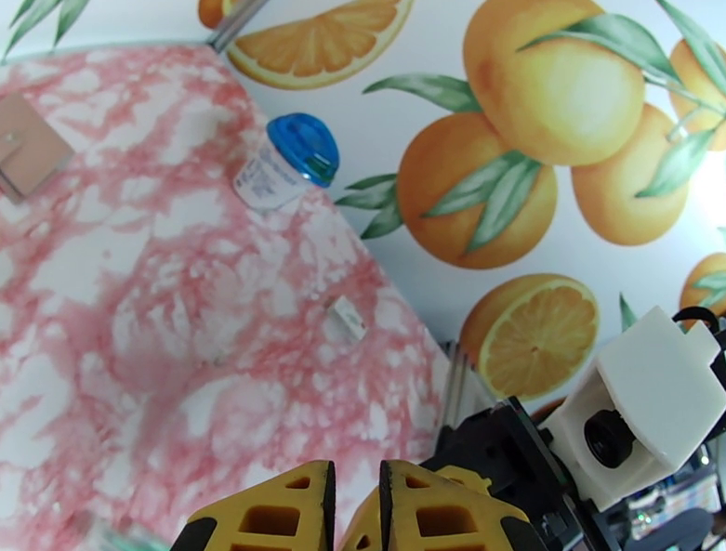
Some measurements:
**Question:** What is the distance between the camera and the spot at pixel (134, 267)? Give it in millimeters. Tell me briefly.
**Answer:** Seen from the camera, the spot at pixel (134, 267) lies at a depth of 294 mm.

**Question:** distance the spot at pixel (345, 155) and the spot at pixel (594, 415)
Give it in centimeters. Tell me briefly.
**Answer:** Straight-line distance, the spot at pixel (345, 155) to the spot at pixel (594, 415): 61.0 cm.

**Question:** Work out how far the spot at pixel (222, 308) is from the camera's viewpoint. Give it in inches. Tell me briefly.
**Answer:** The spot at pixel (222, 308) sits 13.9 in from the camera.

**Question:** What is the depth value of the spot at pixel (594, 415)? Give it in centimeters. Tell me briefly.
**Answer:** From the viewpoint of this photo, the spot at pixel (594, 415) is 8.6 cm away.

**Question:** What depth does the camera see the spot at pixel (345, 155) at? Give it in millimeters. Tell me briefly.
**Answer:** The distance between the lens and the spot at pixel (345, 155) is 641 mm.

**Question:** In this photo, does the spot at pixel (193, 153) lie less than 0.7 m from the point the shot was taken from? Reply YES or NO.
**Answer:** YES

